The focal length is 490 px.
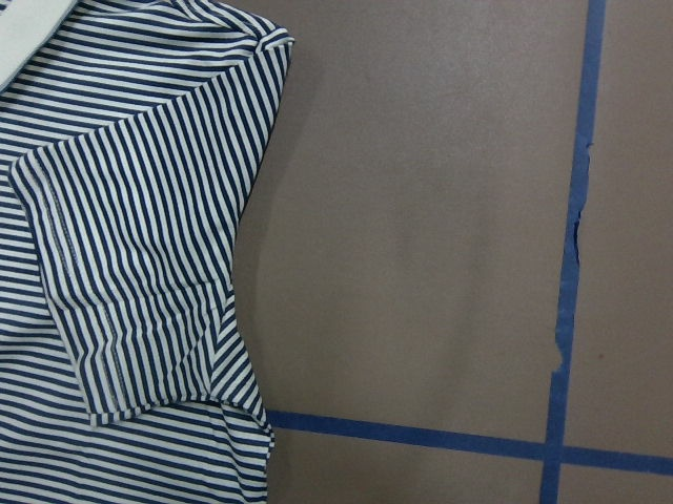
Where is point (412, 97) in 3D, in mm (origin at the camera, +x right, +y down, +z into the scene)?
(44, -90, 286)

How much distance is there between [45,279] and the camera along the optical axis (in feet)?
0.90

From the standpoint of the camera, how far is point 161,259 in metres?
0.27

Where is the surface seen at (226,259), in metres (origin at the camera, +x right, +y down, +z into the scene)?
(-0.063, 0.005, 0.274)

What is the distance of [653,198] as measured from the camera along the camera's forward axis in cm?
27.9

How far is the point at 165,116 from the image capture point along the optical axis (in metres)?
0.29

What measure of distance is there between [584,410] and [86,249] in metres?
0.30

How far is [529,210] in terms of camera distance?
281 mm

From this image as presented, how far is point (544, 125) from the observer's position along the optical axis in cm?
28.3

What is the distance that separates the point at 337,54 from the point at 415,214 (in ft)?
0.35

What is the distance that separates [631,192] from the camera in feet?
0.92

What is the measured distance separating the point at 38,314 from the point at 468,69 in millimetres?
287

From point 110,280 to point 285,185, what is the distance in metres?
0.11

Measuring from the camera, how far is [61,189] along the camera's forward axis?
0.28 m

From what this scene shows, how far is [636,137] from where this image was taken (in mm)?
281

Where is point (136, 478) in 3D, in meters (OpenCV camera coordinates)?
(-0.112, 0.126, 0.269)

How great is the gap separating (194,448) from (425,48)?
0.27m
